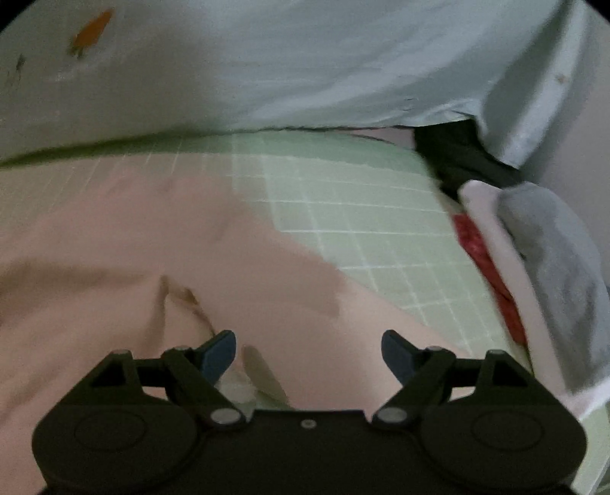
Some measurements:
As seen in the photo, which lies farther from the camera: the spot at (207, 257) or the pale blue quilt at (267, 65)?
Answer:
The pale blue quilt at (267, 65)
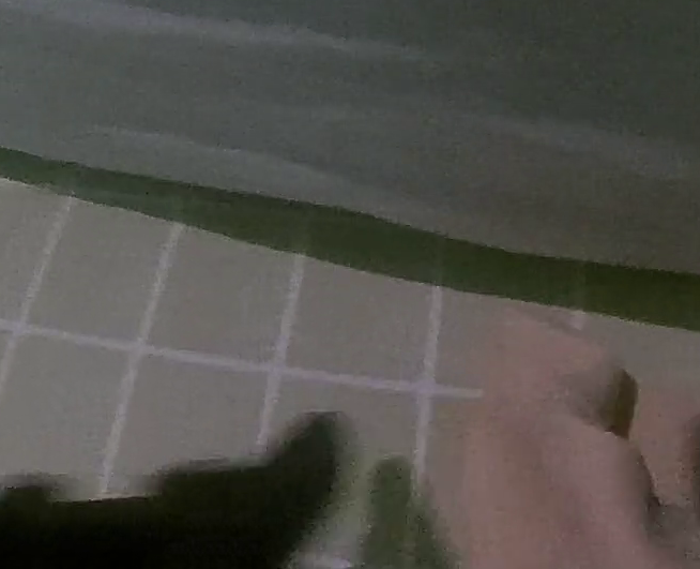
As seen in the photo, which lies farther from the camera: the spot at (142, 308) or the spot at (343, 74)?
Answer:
The spot at (142, 308)
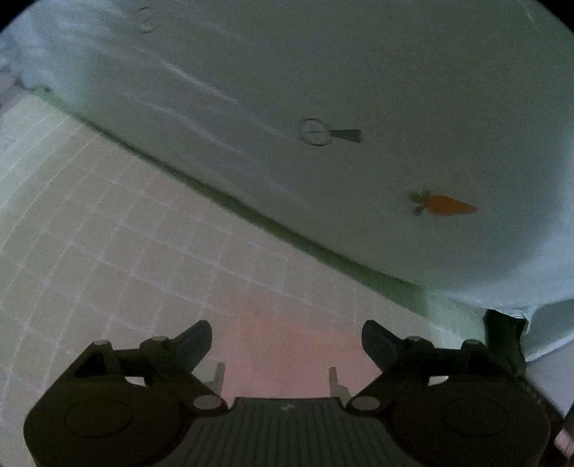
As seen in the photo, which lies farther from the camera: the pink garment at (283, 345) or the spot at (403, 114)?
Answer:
The pink garment at (283, 345)
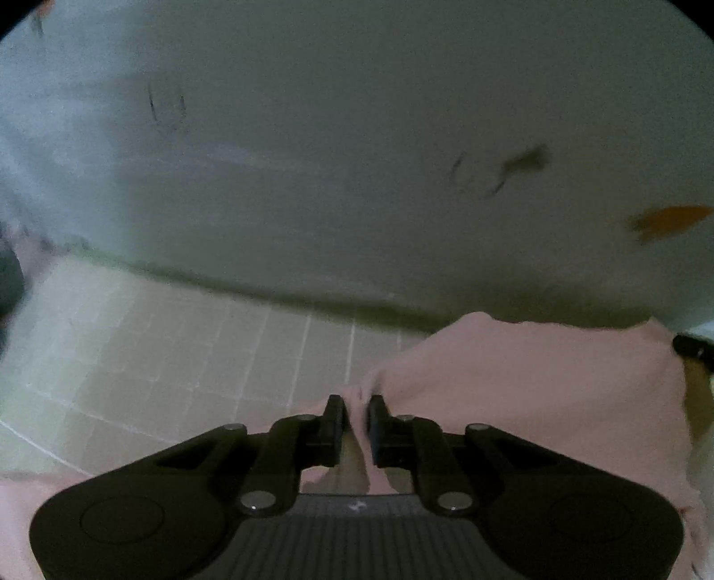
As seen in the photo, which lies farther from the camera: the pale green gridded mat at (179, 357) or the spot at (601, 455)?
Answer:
The pale green gridded mat at (179, 357)
